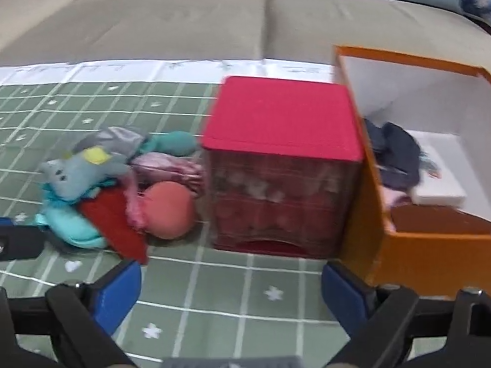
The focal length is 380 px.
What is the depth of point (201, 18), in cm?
83.0
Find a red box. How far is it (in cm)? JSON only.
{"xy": [281, 136], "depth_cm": 27.2}
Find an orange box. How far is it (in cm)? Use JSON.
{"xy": [483, 255], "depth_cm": 20.4}
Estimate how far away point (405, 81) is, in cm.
42.8
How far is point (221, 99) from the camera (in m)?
0.314
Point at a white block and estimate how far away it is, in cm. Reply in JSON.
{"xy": [438, 185], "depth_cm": 36.3}
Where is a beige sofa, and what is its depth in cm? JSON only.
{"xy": [188, 10], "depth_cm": 87.0}
